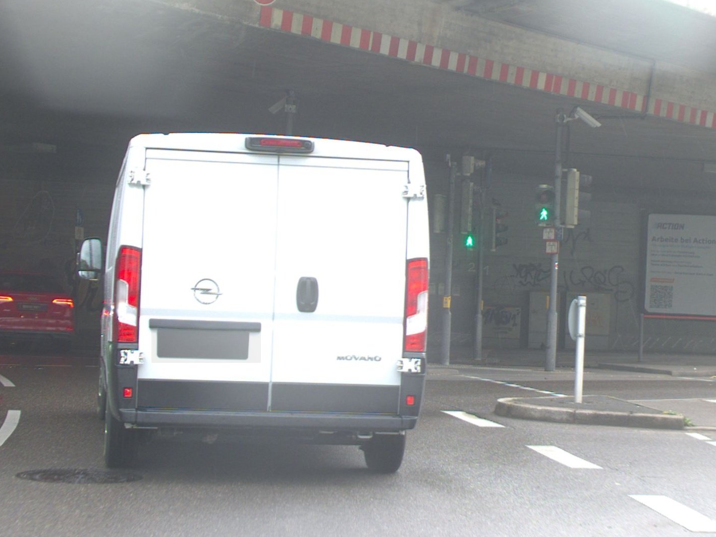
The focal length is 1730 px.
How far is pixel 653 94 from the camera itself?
26.6 metres

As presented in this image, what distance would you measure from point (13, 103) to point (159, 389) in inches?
1061

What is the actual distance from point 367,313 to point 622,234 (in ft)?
113

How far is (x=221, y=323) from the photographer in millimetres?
10499

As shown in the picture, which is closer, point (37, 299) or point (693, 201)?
point (37, 299)

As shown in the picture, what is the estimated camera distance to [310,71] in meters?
24.9

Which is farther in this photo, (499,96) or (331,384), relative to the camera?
(499,96)

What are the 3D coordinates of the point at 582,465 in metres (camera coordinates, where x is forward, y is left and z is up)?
(12.85, -1.67, -1.46)

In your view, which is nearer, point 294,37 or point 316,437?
point 316,437

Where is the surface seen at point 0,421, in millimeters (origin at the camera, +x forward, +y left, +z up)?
(14626, 3008, -1282)

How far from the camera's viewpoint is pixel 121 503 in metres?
10.2

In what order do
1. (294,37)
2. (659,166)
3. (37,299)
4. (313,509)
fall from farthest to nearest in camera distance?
1. (659,166)
2. (37,299)
3. (294,37)
4. (313,509)

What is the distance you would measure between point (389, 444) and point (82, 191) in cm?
3665

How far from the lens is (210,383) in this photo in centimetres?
1049

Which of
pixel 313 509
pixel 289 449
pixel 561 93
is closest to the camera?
pixel 313 509

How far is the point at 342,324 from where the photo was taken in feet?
34.8

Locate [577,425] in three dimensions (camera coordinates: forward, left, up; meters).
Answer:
(16.00, -2.04, -1.45)

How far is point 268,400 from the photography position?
10557mm

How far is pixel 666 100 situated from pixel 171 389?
17.8m

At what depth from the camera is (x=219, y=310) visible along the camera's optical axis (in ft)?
34.5

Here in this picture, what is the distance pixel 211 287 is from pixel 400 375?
1.29 metres

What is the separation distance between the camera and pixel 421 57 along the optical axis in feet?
74.3

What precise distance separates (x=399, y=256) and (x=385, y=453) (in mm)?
1426
